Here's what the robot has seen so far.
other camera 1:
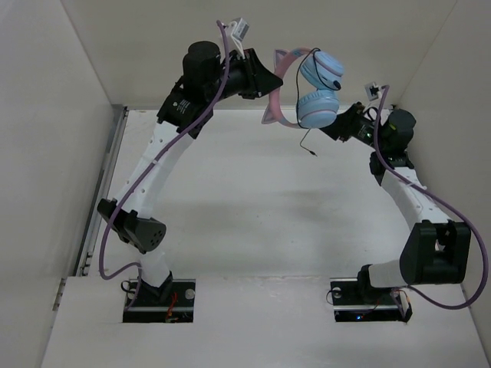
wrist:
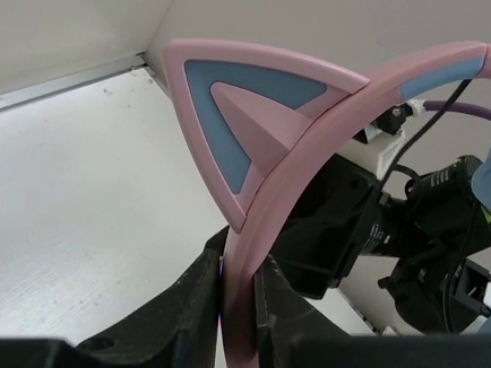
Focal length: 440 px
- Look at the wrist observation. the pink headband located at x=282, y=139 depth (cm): 11.7
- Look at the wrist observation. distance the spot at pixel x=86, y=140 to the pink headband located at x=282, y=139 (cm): 63.8
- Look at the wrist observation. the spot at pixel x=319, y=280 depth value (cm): 34.1
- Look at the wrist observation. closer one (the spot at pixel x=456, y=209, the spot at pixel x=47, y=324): spot at pixel x=456, y=209
